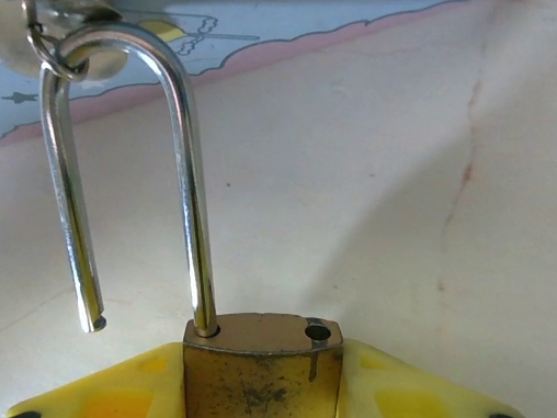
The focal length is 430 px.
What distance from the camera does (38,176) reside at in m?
0.120

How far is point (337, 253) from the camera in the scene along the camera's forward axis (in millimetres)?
95

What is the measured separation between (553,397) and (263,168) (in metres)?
0.073

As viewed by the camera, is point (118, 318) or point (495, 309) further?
point (118, 318)

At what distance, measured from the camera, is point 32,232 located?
0.121 metres

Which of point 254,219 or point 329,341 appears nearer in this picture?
point 329,341

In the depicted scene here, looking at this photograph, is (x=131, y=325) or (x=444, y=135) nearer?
(x=444, y=135)

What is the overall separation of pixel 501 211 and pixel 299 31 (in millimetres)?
54

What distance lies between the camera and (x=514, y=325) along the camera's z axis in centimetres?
8.5

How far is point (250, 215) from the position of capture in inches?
3.97

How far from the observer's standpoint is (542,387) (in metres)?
0.084

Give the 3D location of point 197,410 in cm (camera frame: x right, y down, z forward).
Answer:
(-1.5, 3.7, 7.8)

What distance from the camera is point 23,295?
0.122 m

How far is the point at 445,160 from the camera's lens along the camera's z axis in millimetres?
88

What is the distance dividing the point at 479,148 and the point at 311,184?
0.112 feet

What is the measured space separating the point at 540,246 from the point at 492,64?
0.036m

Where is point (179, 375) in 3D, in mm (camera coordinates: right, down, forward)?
(-18, 30, 75)

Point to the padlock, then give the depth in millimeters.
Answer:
(260, 383), 76 millimeters
